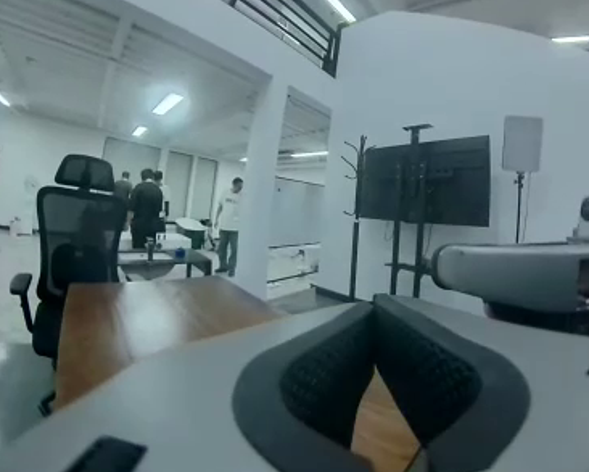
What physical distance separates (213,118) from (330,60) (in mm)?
2202

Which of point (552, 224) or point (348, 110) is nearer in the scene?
point (552, 224)

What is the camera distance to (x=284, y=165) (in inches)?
233.23

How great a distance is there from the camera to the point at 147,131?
4890 mm

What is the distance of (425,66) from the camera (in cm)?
185.8

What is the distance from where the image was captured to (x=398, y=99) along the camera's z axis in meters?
2.109

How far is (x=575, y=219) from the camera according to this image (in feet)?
3.577

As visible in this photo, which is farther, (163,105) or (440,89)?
(163,105)

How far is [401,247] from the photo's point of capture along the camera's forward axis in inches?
83.42

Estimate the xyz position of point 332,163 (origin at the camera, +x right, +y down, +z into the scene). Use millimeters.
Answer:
(421, -845, 2752)

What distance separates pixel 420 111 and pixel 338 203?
1.336m

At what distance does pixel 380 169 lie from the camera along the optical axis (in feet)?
6.636

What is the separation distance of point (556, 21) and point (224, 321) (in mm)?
7516

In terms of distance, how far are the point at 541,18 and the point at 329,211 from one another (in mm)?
6449

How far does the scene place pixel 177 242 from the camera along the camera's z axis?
13.933ft

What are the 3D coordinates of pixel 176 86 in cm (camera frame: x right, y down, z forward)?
(-177.1, -195.1, 302.0)

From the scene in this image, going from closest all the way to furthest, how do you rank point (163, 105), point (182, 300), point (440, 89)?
point (182, 300)
point (440, 89)
point (163, 105)

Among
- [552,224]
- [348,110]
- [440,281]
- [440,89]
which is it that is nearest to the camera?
[440,281]

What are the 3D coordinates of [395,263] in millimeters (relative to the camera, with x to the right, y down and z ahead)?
(767, 236, 1808)

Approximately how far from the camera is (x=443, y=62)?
171.5cm

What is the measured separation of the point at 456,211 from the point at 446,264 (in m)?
1.767

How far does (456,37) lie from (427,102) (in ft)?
2.746

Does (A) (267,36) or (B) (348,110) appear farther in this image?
(B) (348,110)
